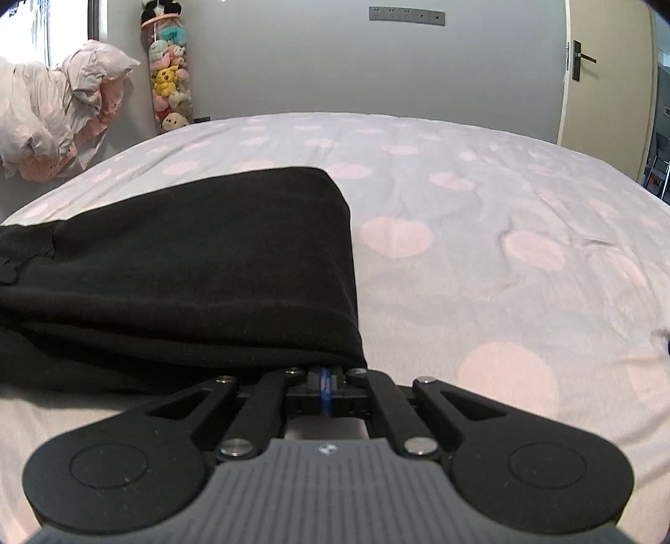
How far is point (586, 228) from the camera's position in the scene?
1.004ft

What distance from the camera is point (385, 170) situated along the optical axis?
0.423 meters

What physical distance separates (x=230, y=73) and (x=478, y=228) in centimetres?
196.3

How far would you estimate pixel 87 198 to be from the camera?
422 mm

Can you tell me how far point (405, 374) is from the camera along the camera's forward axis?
16.5cm

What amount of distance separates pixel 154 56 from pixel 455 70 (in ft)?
5.911

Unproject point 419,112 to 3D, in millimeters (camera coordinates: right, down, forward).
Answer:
(505, -951, 1531)

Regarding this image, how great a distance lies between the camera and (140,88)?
1.474 m

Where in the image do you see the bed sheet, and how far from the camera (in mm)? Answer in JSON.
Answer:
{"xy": [482, 218], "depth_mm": 311}

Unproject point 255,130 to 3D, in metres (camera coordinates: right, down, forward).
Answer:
(-0.181, -0.372, 0.697)

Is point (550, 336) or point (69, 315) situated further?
point (550, 336)

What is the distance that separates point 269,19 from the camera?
4.420 feet

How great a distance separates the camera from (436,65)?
4.424 feet

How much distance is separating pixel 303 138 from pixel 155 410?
616 millimetres

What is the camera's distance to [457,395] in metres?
0.082

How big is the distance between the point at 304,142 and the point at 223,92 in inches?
62.84

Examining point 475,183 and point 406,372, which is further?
point 475,183

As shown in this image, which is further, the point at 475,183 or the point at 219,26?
the point at 219,26

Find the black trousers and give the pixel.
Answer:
[201, 268]
